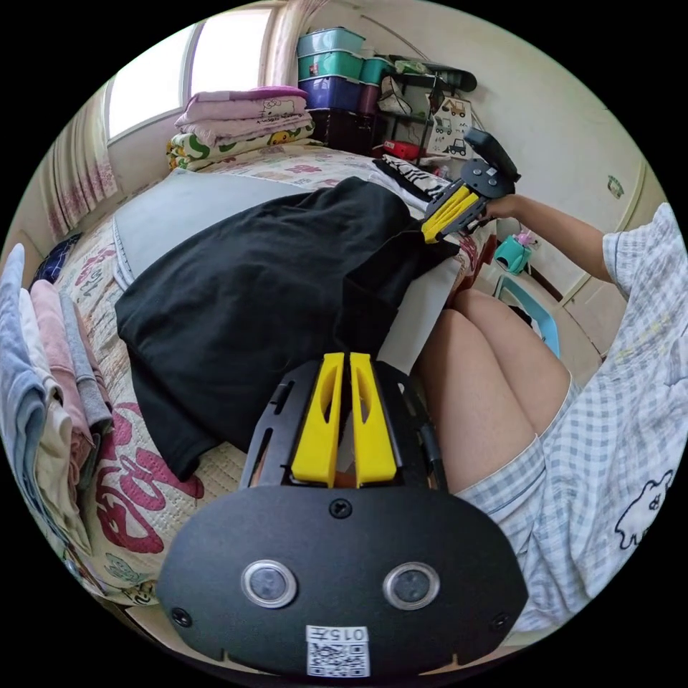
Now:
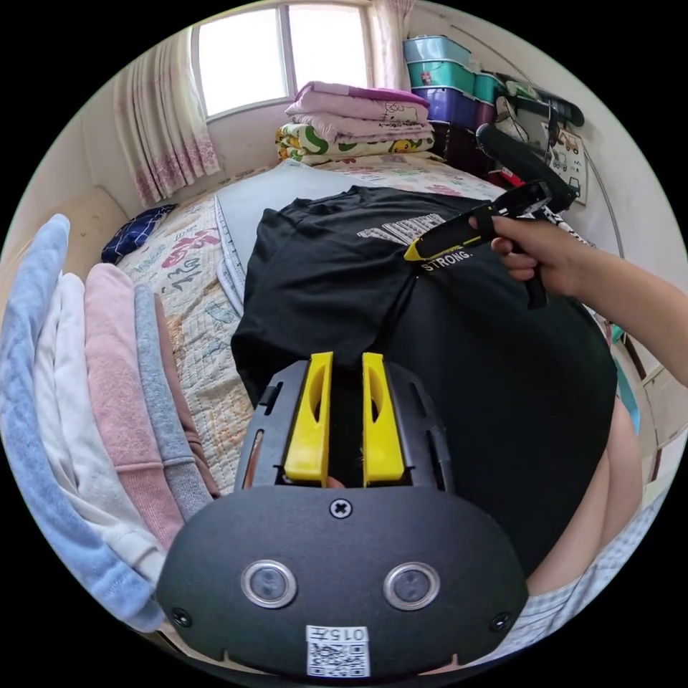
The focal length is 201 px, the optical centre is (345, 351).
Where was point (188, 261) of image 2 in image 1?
[94, 273]
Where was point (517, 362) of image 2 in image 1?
[300, 256]
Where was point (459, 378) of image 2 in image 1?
[240, 273]
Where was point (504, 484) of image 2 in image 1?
[280, 330]
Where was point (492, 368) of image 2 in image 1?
[273, 263]
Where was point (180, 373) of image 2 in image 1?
[92, 344]
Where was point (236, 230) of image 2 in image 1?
[127, 239]
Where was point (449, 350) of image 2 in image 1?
[239, 261]
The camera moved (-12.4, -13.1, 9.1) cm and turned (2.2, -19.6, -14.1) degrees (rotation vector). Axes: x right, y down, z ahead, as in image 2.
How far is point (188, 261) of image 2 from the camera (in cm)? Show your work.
In image 1: (94, 273)
Lens distortion: too large to triangulate
Depth by eye ≈ 36.6 cm
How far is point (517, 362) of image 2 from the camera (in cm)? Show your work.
In image 1: (300, 256)
Lens distortion: too large to triangulate
Depth by eye ≈ 16.8 cm
